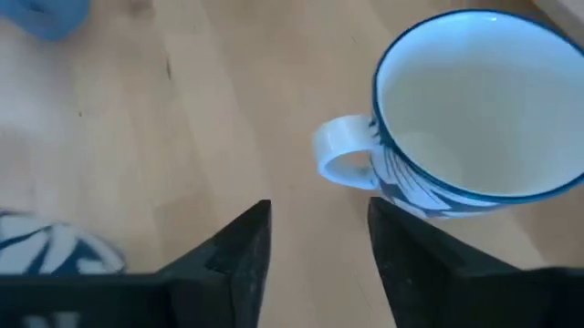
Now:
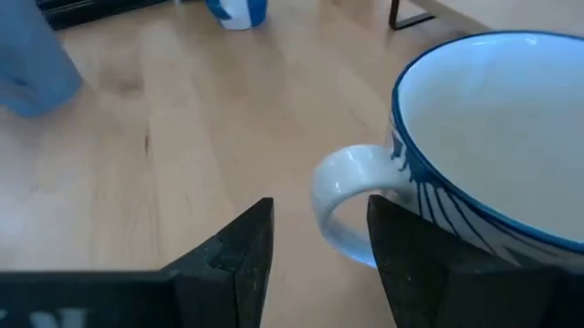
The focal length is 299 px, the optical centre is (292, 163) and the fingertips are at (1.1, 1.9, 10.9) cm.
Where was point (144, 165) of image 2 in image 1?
[170, 91]
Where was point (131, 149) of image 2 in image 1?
[155, 76]
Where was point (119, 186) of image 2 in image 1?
[152, 111]
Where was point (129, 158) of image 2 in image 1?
[155, 84]
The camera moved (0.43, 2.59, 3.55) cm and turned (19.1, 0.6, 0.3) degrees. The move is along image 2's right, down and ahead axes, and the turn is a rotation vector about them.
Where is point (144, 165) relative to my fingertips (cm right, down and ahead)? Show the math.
Same point in image 1: (170, 91)
Lens distortion: small
Without the rotation = (170, 91) rotated by (-19.1, -0.6, -0.3) degrees = (169, 193)
Parallax in y = 193 - 165 = 28 px
Pixels from centre = 193 - 163 = 30 px
Depth = (focal length * move down - pixels from centre * move ahead) / parallax = (299 * 2.59 - 30 * 3.55) / 28 = (774.41 - 106.5) / 28 = 667.91 / 28 = 23.9 cm
Right of the camera = (x - centre x) * depth / focal length = (144 - 292) * 23.9 / 299 = -11.8 cm
Down from the camera = (y - centre y) * depth / focal length = (165 - 163) * 23.9 / 299 = 0.2 cm
Offset = (right, down, depth) - fingertips = (-11.8, 0.2, 23.9) - (1.1, 1.9, 10.9) = (-12.9, -1.7, 13.0) cm
Would the fingertips close on that exact spot? no
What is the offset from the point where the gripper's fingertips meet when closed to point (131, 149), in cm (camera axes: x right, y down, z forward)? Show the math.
Same point in image 1: (155, 76)
Lens distortion: small
Without the rotation = (155, 76) rotated by (-19.1, -0.6, -0.3) degrees = (156, 179)
Parallax in y = 179 - 149 = 30 px
Pixels from centre = 179 - 163 = 16 px
Depth = (focal length * move down - pixels from centre * move ahead) / parallax = (299 * 2.59 - 16 * 3.55) / 30 = (774.41 - 56.8) / 30 = 717.61 / 30 = 23.9 cm
Right of the camera = (x - centre x) * depth / focal length = (131 - 292) * 23.9 / 299 = -12.9 cm
Down from the camera = (y - centre y) * depth / focal length = (149 - 163) * 23.9 / 299 = -1.1 cm
Offset = (right, down, depth) - fingertips = (-12.9, -1.1, 23.9) - (1.1, 1.9, 10.9) = (-14.0, -3.0, 13.0) cm
Would the fingertips close on that exact spot? no
